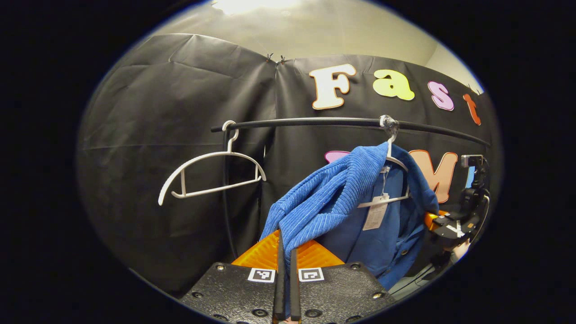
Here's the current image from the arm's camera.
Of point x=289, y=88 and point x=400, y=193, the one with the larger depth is point x=289, y=88.
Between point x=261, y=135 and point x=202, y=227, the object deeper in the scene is point x=261, y=135.
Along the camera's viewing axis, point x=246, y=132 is 24.8 inches out.
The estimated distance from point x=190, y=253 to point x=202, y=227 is 6.3 inches.
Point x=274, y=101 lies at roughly 30.5 inches from the camera.
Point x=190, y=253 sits 14.8 inches from the camera.
